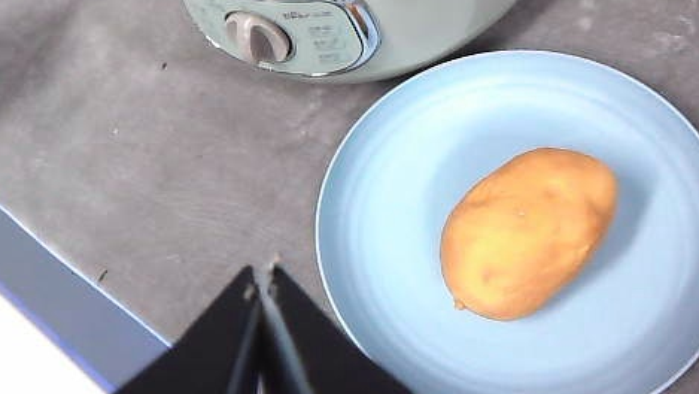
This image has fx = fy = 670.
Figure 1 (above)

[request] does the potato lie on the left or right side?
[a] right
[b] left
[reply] a
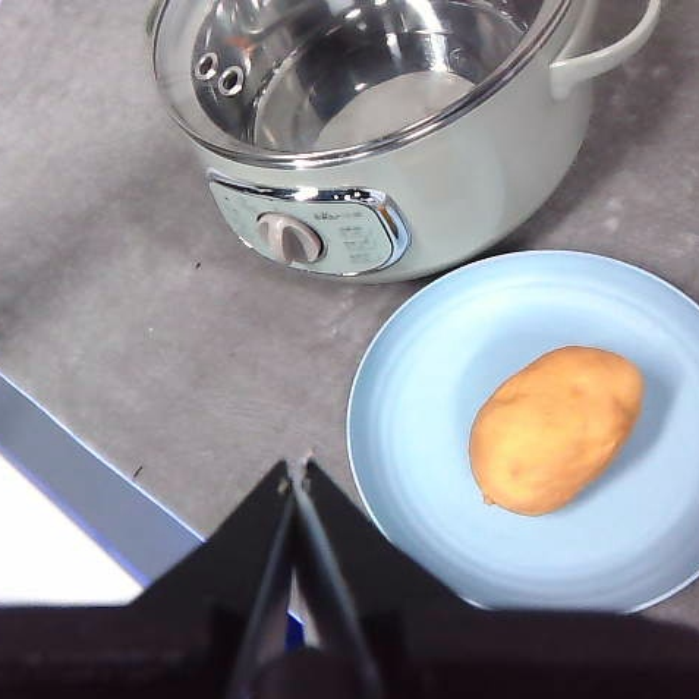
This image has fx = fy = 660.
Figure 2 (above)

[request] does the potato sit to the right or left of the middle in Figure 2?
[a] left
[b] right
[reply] b
